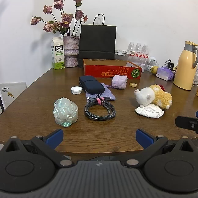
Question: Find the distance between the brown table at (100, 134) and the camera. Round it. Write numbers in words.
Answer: twenty-five centimetres

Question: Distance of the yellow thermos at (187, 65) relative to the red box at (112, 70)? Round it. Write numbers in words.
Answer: forty-seven centimetres

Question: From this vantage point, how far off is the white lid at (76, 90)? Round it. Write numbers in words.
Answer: forty-one centimetres

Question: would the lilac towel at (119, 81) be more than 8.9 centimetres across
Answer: nope

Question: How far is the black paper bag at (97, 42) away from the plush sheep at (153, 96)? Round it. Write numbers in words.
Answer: fifty-eight centimetres

